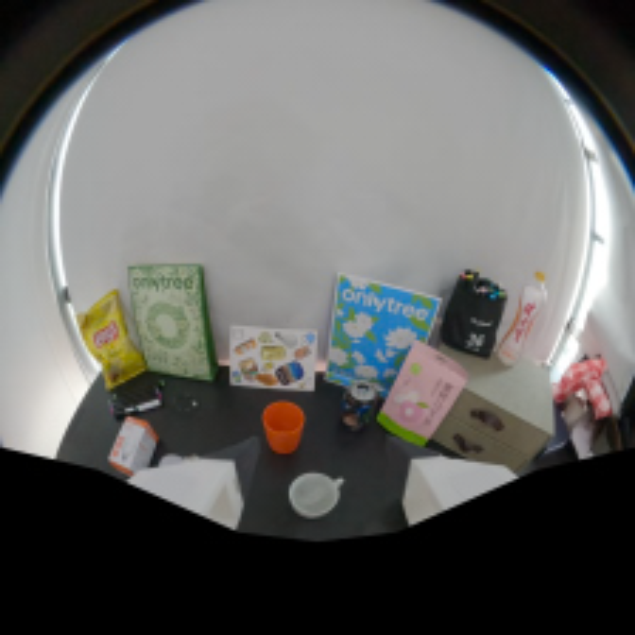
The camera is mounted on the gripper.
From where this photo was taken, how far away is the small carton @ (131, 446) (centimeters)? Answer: 31 centimeters
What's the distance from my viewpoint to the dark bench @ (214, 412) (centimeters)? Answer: 50 centimeters
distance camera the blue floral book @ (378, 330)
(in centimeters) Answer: 50 centimeters
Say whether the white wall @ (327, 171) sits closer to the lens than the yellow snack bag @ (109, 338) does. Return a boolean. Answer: True
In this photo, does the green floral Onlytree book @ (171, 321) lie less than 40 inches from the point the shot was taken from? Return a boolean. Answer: True
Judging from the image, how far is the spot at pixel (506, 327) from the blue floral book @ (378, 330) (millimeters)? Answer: 492 millimeters
